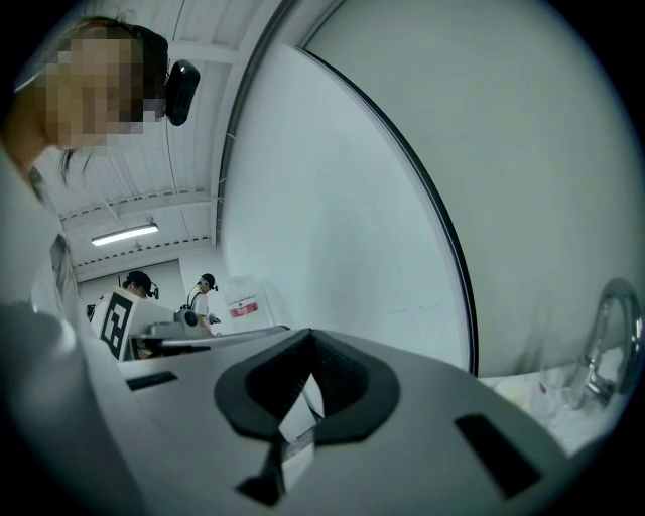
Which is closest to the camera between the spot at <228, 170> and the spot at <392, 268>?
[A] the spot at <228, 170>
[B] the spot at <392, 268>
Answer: [B] the spot at <392, 268>
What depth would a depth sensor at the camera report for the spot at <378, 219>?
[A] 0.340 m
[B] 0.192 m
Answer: [A] 0.340 m
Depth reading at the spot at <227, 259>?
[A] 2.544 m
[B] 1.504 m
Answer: [A] 2.544 m
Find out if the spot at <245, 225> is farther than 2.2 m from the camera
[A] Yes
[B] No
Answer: [B] No
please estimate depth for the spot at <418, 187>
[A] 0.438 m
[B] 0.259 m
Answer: [B] 0.259 m
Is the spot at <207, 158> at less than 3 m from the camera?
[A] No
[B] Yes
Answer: [B] Yes
